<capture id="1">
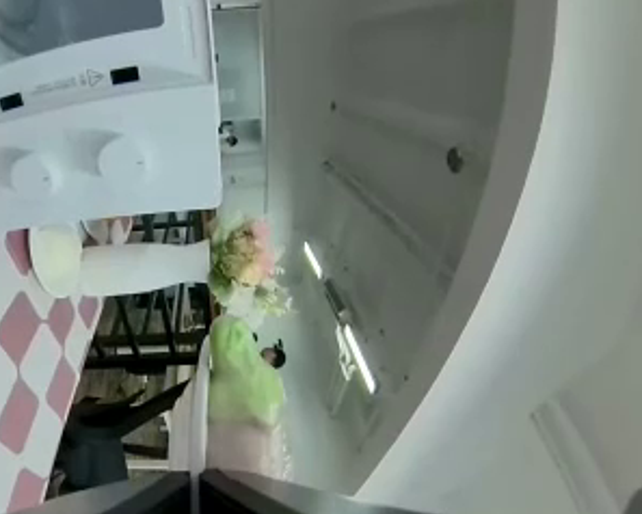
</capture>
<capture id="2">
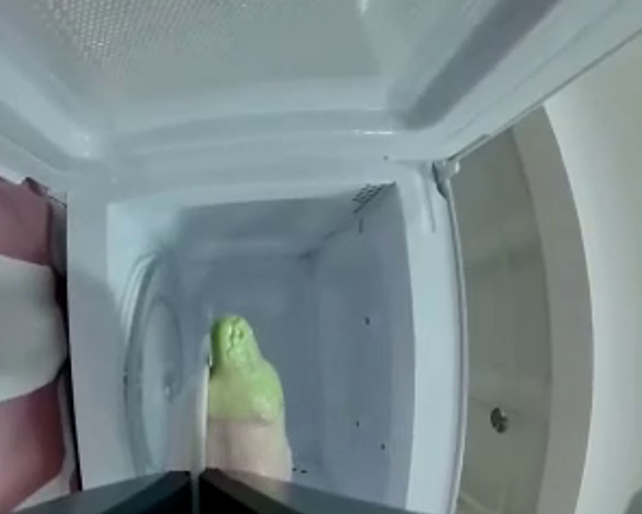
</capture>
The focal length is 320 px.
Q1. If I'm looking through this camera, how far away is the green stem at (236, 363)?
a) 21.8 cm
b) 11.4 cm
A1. b

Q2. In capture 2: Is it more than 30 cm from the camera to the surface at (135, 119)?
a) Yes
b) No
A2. b

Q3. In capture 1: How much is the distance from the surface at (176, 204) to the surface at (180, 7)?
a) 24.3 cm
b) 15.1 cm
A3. b

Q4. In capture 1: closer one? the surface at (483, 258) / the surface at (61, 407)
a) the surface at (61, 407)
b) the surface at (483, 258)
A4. a

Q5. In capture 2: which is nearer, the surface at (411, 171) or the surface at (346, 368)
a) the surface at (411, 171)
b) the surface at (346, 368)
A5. a

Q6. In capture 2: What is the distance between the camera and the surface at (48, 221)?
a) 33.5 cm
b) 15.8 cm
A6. b

